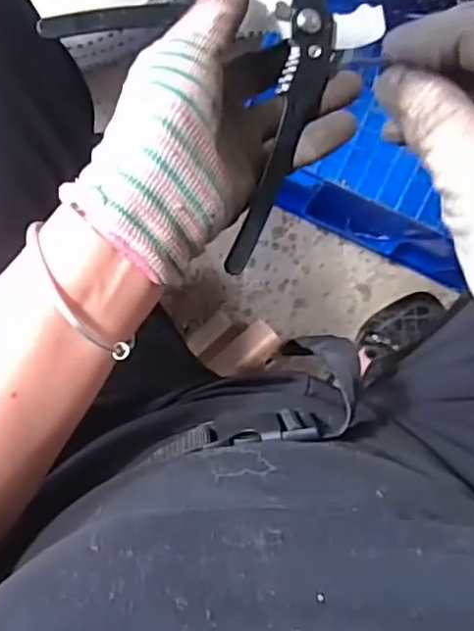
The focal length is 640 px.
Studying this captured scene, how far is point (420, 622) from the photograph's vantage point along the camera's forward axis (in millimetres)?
170

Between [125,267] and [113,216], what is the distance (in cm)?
2.2

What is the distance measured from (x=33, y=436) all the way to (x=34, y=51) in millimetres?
197

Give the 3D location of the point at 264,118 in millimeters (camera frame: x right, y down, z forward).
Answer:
(13, -99, 318)

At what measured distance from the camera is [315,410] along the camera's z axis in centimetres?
35.6

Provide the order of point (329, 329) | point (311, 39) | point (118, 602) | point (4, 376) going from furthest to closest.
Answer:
point (329, 329), point (311, 39), point (4, 376), point (118, 602)

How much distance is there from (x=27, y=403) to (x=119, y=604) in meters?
0.106

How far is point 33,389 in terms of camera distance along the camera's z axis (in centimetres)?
25.0

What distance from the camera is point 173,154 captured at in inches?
9.81

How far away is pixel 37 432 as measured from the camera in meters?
0.256

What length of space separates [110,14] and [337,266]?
20.00 inches

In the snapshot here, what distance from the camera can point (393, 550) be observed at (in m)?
0.189

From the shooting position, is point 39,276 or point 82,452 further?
point 82,452

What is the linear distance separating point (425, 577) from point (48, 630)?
10.2 cm

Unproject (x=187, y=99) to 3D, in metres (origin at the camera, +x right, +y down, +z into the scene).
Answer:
(-0.020, -0.086, 0.250)

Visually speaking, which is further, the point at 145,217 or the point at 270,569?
the point at 145,217

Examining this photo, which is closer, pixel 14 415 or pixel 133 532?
pixel 133 532

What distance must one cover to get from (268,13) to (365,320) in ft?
1.588

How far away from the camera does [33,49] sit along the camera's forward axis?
1.041 ft

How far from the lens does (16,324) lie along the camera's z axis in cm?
25.0

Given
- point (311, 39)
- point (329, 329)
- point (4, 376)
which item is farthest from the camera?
point (329, 329)

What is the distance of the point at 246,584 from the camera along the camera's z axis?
17.7cm

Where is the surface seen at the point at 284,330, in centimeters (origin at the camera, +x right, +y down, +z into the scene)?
(5.3, 1.7, 75.2)
